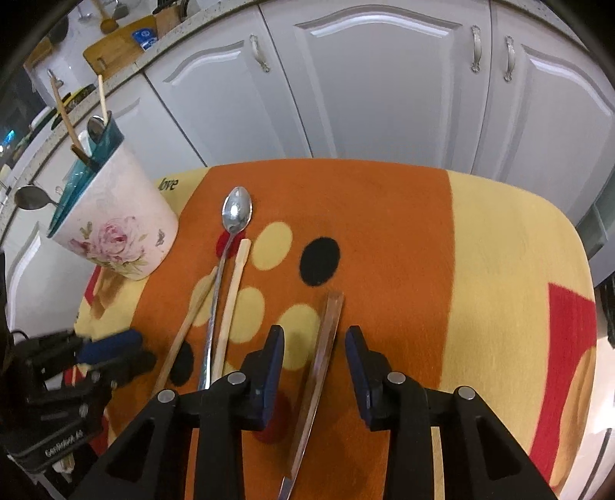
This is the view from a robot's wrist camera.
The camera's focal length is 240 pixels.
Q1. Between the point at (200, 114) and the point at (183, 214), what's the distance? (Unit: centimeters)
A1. ~57.4 centimeters

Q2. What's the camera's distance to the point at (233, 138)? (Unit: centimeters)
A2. ~63.8 centimeters

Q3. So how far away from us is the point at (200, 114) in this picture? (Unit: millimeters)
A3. ~554 millimeters

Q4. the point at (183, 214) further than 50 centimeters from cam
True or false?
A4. False

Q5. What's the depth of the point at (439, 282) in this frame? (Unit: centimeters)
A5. ~13.1 centimeters

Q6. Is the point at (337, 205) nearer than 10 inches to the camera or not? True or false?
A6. True

